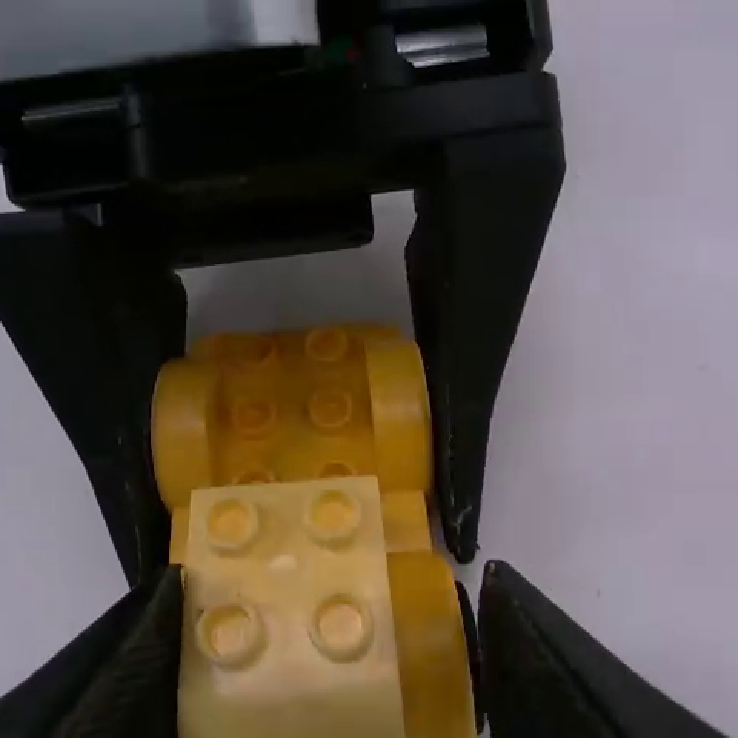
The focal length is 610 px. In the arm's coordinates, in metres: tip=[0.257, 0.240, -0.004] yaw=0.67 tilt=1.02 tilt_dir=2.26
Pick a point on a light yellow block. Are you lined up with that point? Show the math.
Light yellow block: pixel (289, 649)
Going straight down, the gripper lands at: (335, 597)
Error right in the image ≈ -0.007 m
Error up in the image ≈ -0.009 m
Image right, in the arm's axes = (cos(yaw), sin(yaw)) = (cos(0.67), sin(0.67)) = (0.784, 0.621)
Image up, in the arm's axes = (-sin(yaw), cos(yaw)) = (-0.621, 0.784)
Move = error right * image right + error up * image up = -0.007 * (0.784, 0.621) + (-0.009) * (-0.621, 0.784) = (0.000, -0.011) m
Target = tip + move = (0.257, 0.240) + (0.000, -0.011) = (0.257, 0.229) m
Length of the move = sqrt(0.000^2 + (-0.011)^2) = 0.011 m
Lined up (within 0.02 m)? 0.011 < 0.02, so yes
